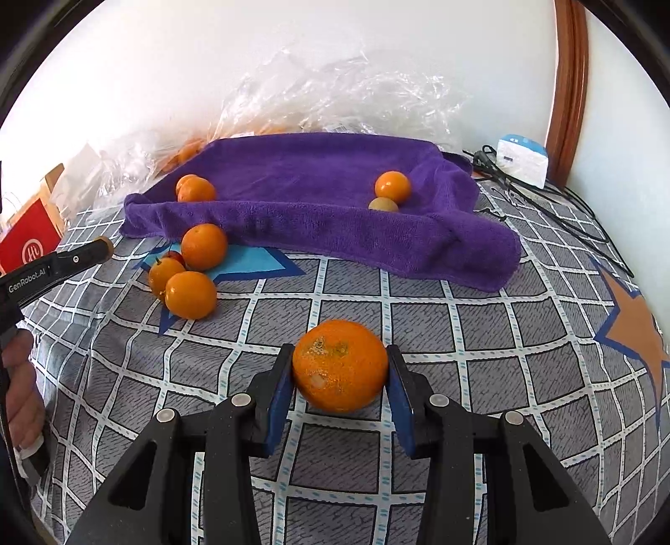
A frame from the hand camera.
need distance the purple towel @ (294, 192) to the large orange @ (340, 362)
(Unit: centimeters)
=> Close to 21.1 centimeters.
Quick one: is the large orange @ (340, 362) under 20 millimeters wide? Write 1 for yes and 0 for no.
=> 0
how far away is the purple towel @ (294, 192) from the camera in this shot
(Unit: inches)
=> I'd say 10.0 inches.
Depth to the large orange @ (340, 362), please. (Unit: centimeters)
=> That's 9.4 centimeters.
